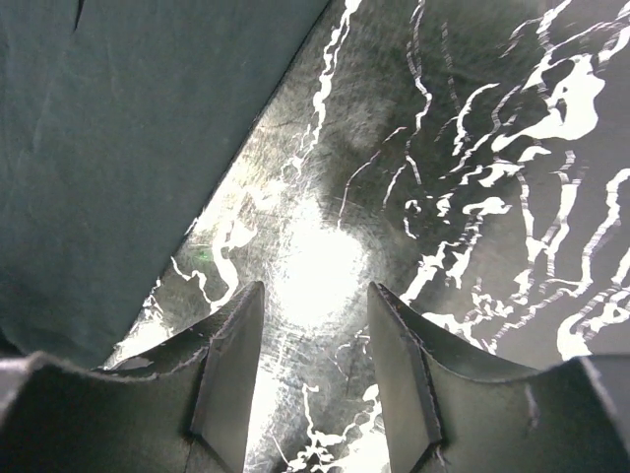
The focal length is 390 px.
Input: For alignment with the black cloth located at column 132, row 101, is a left correction of the hand required?
Output: yes
Input: In the approach direction, what's the distance between the fingertips and the black cloth? Answer in cm. Roughly is fine.
Output: 14 centimeters
